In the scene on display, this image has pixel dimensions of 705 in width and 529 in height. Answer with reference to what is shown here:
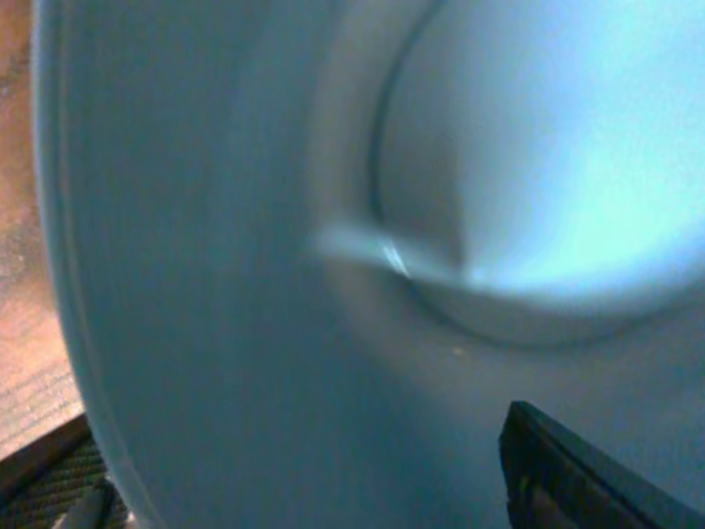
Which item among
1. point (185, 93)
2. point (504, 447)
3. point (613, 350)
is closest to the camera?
point (185, 93)

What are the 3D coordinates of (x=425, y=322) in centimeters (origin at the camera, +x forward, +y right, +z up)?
(11.2, 1.7, -1.3)

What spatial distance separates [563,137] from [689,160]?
0.03 metres

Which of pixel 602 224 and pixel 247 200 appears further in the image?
pixel 602 224

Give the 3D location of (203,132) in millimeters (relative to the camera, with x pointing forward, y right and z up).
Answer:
(80, -26, 23)

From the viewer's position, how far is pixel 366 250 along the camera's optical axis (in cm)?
10.3

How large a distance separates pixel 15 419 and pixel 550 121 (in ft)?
0.46

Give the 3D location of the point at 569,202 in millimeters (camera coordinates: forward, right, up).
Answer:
(108, 47, 14)

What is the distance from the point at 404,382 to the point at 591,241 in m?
0.05

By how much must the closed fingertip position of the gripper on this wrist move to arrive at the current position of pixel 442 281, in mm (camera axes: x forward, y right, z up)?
(15, 28, 31)

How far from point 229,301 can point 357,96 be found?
46mm

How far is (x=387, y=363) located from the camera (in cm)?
10.9

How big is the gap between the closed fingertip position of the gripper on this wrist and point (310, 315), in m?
0.02

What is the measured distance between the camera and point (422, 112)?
9.6 centimetres

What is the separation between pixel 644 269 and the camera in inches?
4.55

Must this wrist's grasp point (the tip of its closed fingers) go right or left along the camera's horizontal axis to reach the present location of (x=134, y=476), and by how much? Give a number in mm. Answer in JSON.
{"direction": "left", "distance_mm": 27}

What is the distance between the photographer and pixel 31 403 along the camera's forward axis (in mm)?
109

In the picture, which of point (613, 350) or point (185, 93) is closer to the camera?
point (185, 93)

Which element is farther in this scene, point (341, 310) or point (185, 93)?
point (341, 310)

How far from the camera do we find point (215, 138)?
0.08 metres

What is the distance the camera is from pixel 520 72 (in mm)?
96

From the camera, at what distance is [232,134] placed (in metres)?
0.08

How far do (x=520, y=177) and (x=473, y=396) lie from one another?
2.04 inches

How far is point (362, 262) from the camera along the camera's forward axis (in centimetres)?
10.4

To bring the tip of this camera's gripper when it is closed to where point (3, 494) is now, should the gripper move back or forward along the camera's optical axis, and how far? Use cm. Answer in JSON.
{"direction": "back", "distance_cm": 4.0}

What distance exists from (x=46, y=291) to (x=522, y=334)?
0.11 m

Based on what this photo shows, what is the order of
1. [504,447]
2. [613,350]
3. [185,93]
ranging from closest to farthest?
1. [185,93]
2. [504,447]
3. [613,350]
